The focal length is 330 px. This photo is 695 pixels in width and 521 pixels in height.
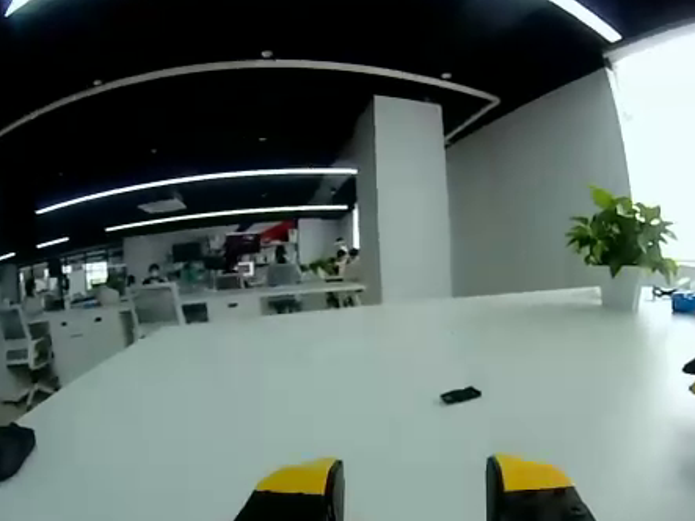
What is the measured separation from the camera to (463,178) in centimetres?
359.4

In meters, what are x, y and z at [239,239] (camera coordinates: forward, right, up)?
(4.883, -1.647, 0.351)

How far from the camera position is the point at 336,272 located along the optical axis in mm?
5394

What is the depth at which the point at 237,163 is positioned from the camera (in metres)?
4.415

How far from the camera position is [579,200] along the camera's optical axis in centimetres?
211.9

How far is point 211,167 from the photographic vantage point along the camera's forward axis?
14.285 ft

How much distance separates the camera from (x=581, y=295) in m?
1.040

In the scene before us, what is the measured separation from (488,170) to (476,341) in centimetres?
309.4

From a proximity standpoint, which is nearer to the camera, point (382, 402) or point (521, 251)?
point (382, 402)

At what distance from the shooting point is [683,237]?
134.0cm

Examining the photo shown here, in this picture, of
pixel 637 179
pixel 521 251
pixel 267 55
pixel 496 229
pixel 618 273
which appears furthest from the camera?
pixel 496 229

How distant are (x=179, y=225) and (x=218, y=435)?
570.5 cm

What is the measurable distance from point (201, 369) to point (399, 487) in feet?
1.380

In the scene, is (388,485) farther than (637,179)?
No

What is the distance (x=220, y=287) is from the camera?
404.1 centimetres

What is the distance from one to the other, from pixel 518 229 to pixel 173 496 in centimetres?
317.4

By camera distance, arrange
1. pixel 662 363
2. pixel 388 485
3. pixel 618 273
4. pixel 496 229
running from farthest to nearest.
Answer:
pixel 496 229 → pixel 618 273 → pixel 662 363 → pixel 388 485

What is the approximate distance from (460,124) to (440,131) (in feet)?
1.932

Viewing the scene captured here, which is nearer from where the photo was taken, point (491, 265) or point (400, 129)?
point (400, 129)

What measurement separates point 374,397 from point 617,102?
2698 millimetres

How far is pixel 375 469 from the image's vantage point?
0.666ft

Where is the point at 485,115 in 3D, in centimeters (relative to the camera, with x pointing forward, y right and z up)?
(302.7, 134.9, 156.1)

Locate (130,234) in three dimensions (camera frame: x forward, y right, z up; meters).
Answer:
(4.983, -3.847, 0.592)
